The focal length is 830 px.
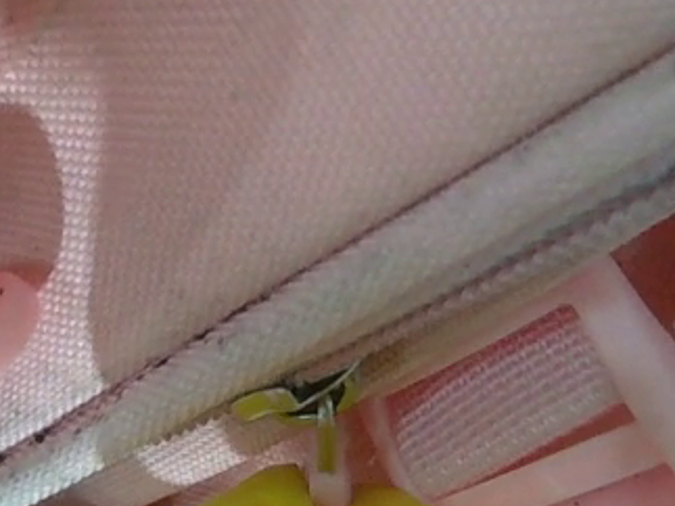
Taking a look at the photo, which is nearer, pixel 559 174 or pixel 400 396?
pixel 559 174

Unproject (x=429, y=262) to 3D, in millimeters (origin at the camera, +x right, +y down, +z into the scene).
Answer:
(8, 1, 76)

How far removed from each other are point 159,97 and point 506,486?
0.058 metres

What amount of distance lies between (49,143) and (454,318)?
1.77 inches

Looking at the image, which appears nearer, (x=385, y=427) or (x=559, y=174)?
(x=559, y=174)

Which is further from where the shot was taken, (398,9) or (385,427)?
(385,427)

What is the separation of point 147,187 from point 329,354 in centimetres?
2.5

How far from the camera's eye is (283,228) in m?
0.077

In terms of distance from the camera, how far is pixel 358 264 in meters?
0.077

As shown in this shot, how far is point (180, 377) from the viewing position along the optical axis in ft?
0.272

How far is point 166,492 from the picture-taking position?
0.336 feet

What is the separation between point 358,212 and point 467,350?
0.024 metres

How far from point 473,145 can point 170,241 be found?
0.099 ft

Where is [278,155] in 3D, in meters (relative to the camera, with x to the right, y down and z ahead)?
(-0.005, -0.009, 0.074)

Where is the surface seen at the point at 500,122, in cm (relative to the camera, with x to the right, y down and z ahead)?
(1.4, -1.2, 7.2)

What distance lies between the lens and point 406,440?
0.096 meters

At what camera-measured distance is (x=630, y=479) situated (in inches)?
3.71

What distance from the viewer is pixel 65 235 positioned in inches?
3.25

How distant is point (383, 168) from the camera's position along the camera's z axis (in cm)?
7.4

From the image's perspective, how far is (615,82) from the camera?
0.071 meters
